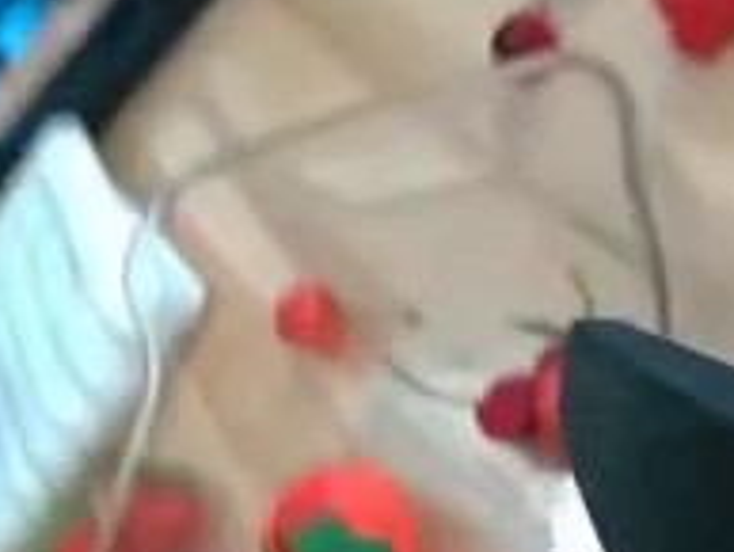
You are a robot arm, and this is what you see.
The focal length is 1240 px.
Between point 108,177 and point 416,397, the one lying at greater depth is point 108,177.
Checking point 408,28 against point 458,523, the one with less depth is point 458,523.
The range from the camera to point 344,435 is 438 mm.
Comparing point 13,222 with point 503,302, the nearer to the camera is point 503,302.
